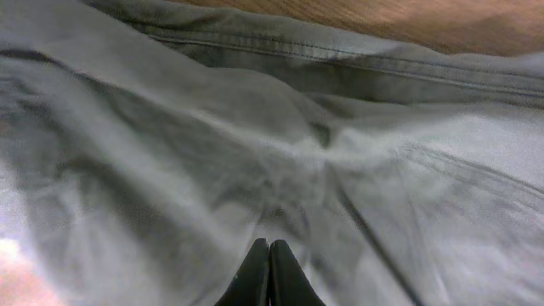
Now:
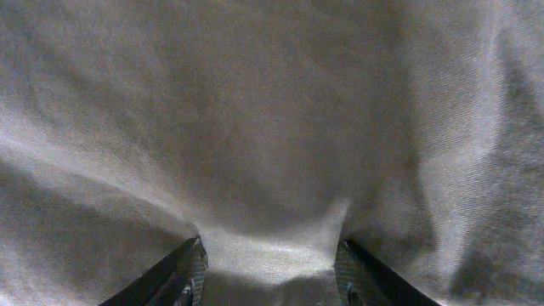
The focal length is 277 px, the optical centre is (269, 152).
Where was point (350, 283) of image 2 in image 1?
on the gripper
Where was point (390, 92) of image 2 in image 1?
[291, 183]
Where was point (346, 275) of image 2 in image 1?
on the gripper
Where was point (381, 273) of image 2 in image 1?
on the gripper
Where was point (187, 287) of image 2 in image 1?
on the gripper
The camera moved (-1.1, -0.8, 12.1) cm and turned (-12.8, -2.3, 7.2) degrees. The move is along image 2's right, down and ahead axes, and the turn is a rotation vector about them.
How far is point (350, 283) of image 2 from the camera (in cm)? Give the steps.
Match in image 1: it moves with the camera, so can't triangulate
Estimated depth ≈ 8.4 cm
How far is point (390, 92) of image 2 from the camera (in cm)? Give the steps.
Match in image 1: (291, 183)
Lens distortion: small
With the camera's turn undone = (291, 183) rotated by (12.8, 2.3, -7.2) degrees = (302, 117)
Disparity in x = 302 - 390 = -88 px
Pixels from centre = 302 - 269 = 33 px
Depth = (focal length · move right - pixels from centre · move ahead) / disparity = (277 · (-1.1) - 33 · 12.1) / (-88) = (-304.7 - 399.3) / (-88) = -704 / (-88) = 8.0 cm
